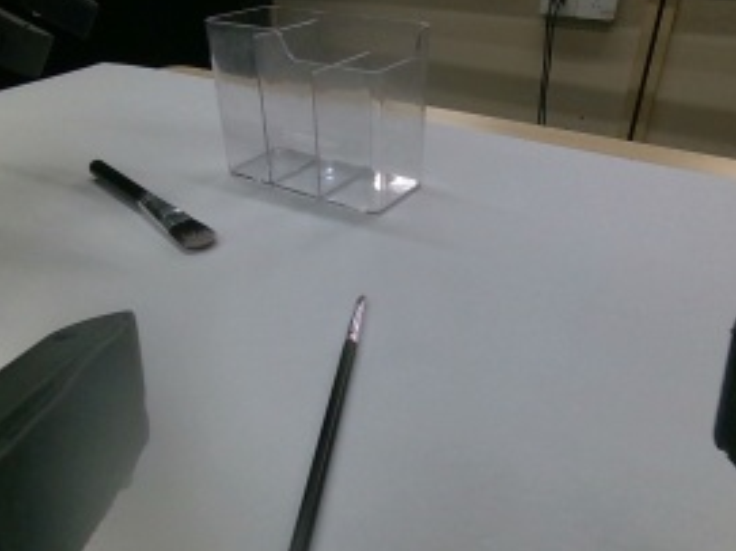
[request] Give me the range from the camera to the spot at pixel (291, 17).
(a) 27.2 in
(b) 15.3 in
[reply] b
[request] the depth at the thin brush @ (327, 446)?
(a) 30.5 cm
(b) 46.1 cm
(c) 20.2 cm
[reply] c
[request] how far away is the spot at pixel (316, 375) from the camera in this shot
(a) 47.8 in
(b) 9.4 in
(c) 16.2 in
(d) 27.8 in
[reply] b
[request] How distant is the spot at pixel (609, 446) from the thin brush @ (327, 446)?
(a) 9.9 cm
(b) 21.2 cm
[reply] a
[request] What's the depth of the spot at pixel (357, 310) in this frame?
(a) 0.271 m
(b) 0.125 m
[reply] a
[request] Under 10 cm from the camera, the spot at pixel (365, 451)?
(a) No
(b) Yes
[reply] a
